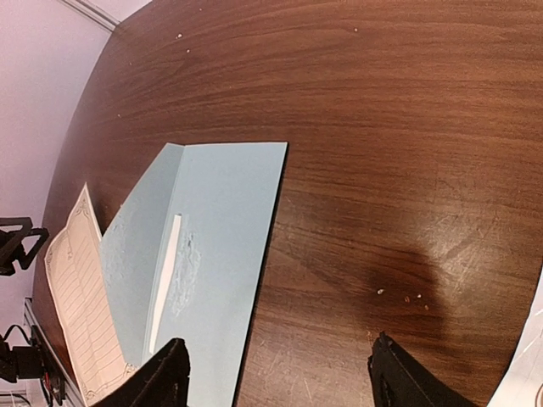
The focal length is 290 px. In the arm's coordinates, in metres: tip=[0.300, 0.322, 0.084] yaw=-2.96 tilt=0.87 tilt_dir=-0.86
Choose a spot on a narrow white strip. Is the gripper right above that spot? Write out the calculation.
Narrow white strip: at (166, 275)
Going straight down, the gripper lands at: (344, 328)
Error right in the picture ~ -0.151 m
Error up in the picture ~ 0.035 m
Picture right, in the arm's axes = (cos(yaw), sin(yaw)) = (cos(-2.96), sin(-2.96)) = (-0.984, -0.181)
Picture up, in the arm's axes = (-sin(yaw), cos(yaw)) = (0.181, -0.984)
Move = error right * picture right + error up * picture up = -0.151 * (-0.984, -0.181) + 0.035 * (0.181, -0.984) = (0.155, -0.007) m
New position = tip + move = (0.300, 0.322) + (0.155, -0.007) = (0.455, 0.315) m
Length of the move = sqrt(0.155**2 + (-0.007)**2) = 0.155 m
Lined up (within 0.02 m)? 0.155 >= 0.02, so no
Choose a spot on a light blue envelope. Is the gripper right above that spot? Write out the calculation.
Light blue envelope: at (193, 222)
Going straight down, the gripper lands at: (344, 328)
Error right in the picture ~ -0.120 m
Error up in the picture ~ 0.078 m
Picture right, in the arm's axes = (cos(yaw), sin(yaw)) = (cos(-2.96), sin(-2.96)) = (-0.984, -0.181)
Picture up, in the arm's axes = (-sin(yaw), cos(yaw)) = (0.181, -0.984)
Move = error right * picture right + error up * picture up = -0.120 * (-0.984, -0.181) + 0.078 * (0.181, -0.984) = (0.132, -0.055) m
New position = tip + move = (0.300, 0.322) + (0.132, -0.055) = (0.432, 0.267) m
Length of the move = sqrt(0.132**2 + (-0.055)**2) = 0.143 m
Lined up (within 0.02 m)? 0.143 >= 0.02, so no
